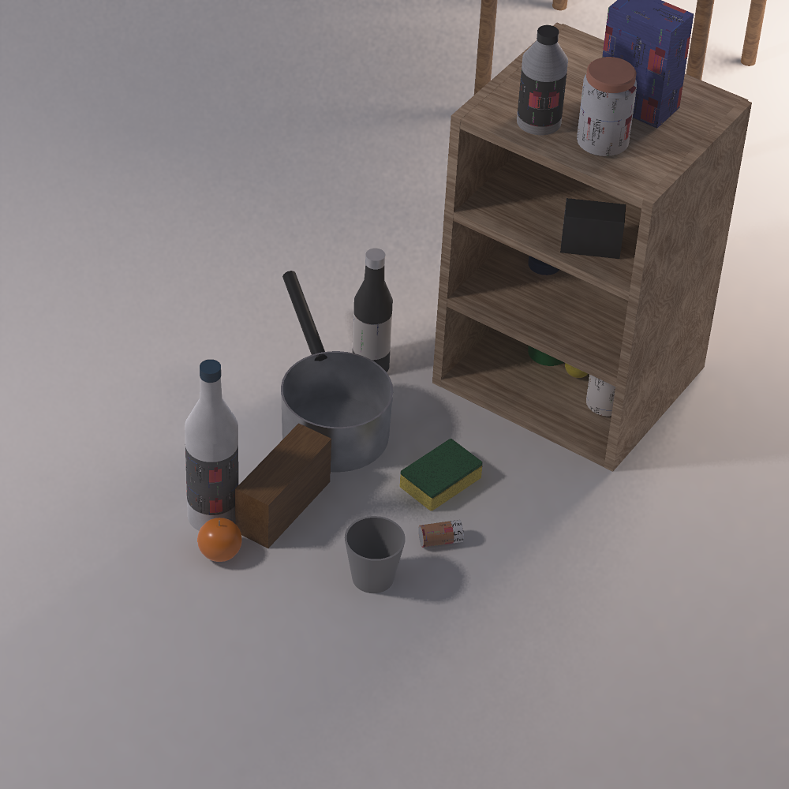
> Tell me the distance from the camera to the pot @ (336, 395). No need to be exact. Write numbers in words.
three hundred sixty-four centimetres
> Depth estimate for the block @ (282, 485), please. No need to be exact. Write numbers in words.
three hundred thirty-seven centimetres
> Does the camera see the point at (582, 28) at a greater distance than the bottle @ (211, 452)? Return a boolean.
true
> Need the closer of the point at (200, 732) and the point at (715, 3) to the camera.
the point at (200, 732)
> Find the distance between the point at (359, 360) and the camera. No need to be exact. Write numbers in words.
three hundred fifty-eight centimetres
